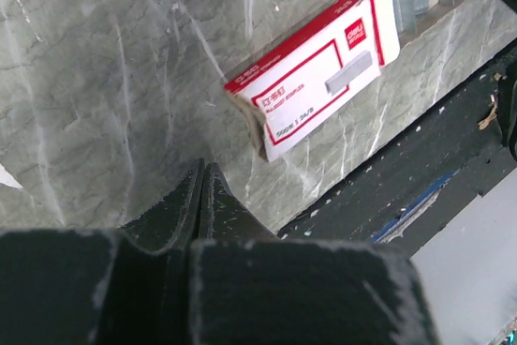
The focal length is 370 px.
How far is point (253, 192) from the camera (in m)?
0.17
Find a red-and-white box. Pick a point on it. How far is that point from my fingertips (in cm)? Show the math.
Where the fingertips would meet: at (206, 168), depth: about 14.9 cm
Red-and-white box: at (317, 70), depth: about 14.7 cm
Ahead = object depth - fingertip depth = 14.7 - 14.9 = -0.2 cm
Right of the fingertips: about 4.4 cm
Down from the fingertips: about -3.9 cm
Distance = sqrt(ahead^2 + right^2 + down^2) = sqrt((-0.2)^2 + 4.4^2 + (-3.9)^2) = 5.9 cm
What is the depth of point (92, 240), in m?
0.03
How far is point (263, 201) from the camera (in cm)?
18.0
